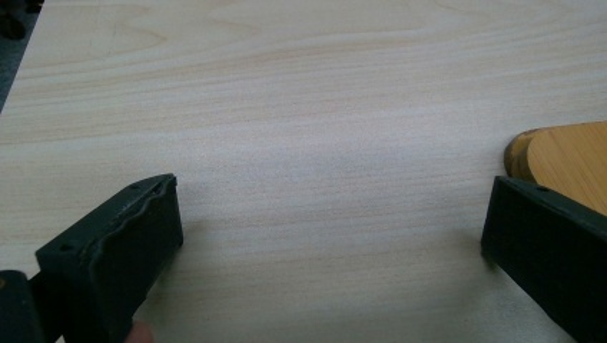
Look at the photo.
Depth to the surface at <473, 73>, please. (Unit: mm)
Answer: 132 millimetres
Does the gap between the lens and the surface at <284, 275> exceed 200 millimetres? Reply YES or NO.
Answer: NO
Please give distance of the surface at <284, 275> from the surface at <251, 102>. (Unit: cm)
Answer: 6.9 centimetres
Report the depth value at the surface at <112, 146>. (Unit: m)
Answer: 0.117 metres
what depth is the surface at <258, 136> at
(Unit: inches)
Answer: 4.7 inches
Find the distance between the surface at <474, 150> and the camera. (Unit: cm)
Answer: 11.5 centimetres
